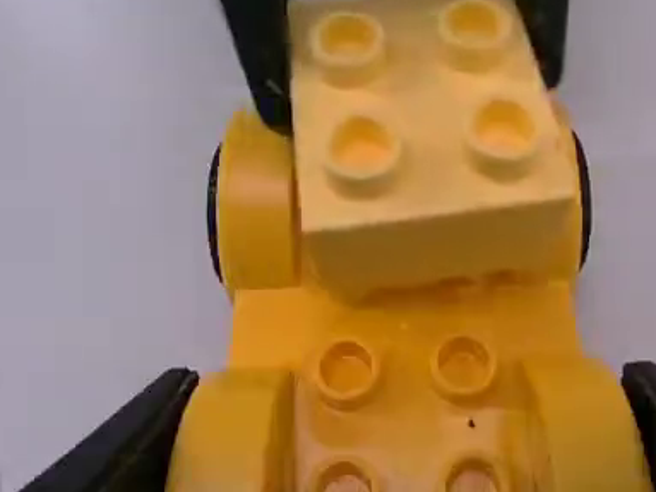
- Shift needed to aim at the light yellow block seen at (411,110), excluding any forward motion? In centimeters, please.
= left: 0.1, then up: 4.1
- Measured only along the gripper's pointing direction, how far away from the fingertips is the light yellow block seen at (411,110)? In centimeters, please. Number only.
= 1.1
